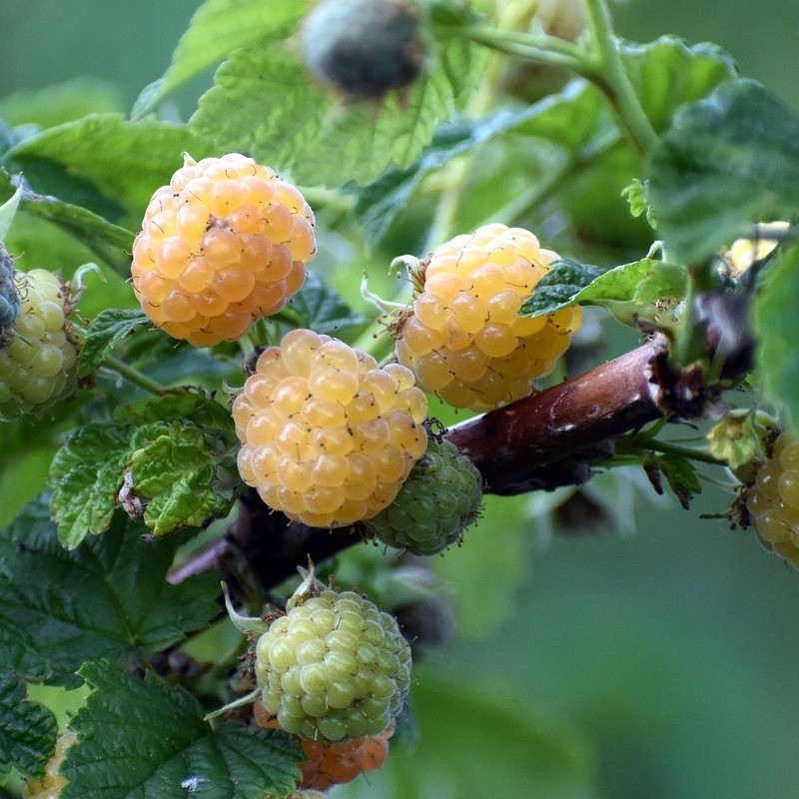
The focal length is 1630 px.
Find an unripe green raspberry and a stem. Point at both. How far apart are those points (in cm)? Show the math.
Unripe green raspberry: at (334, 666), depth ≈ 16.4 cm
Stem: at (530, 47), depth ≈ 17.6 cm
Gap in the image plane ≈ 6.8 cm
Depth gap = 17.6 − 16.4 = 1.2 cm
Straight-line distance = √(gap in the image plane² + depth gap²) = √(6.8² + 1.2²) = 6.9 cm
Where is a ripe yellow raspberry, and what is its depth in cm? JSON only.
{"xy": [327, 429], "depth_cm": 16.1}
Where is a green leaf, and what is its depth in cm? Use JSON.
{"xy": [322, 125], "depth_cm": 17.7}
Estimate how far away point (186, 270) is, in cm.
16.5
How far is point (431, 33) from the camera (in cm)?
17.0
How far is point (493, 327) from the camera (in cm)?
16.9
